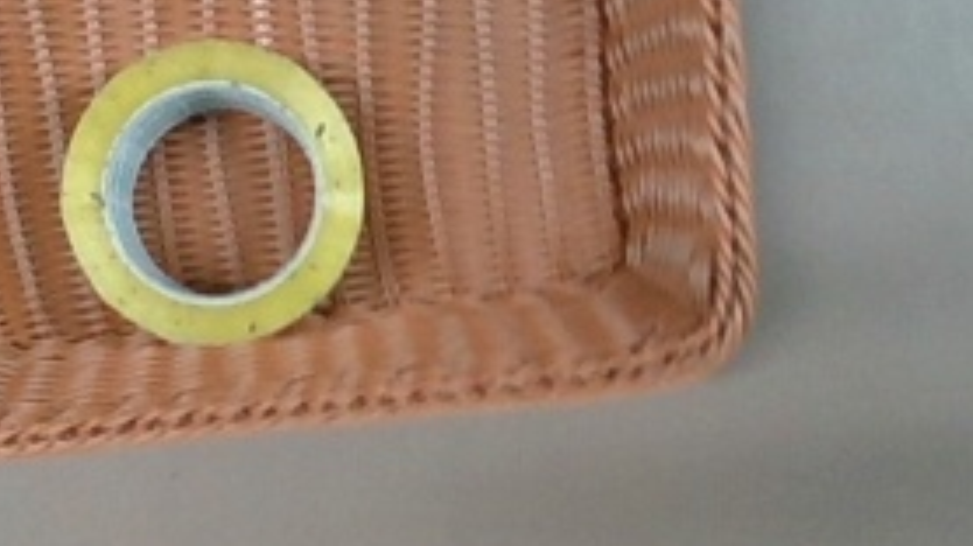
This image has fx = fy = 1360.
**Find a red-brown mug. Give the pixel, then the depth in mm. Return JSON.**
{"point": null, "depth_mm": null}

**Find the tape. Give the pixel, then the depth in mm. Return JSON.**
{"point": [99, 197], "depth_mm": 501}

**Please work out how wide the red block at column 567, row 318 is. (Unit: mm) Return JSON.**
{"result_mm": null}

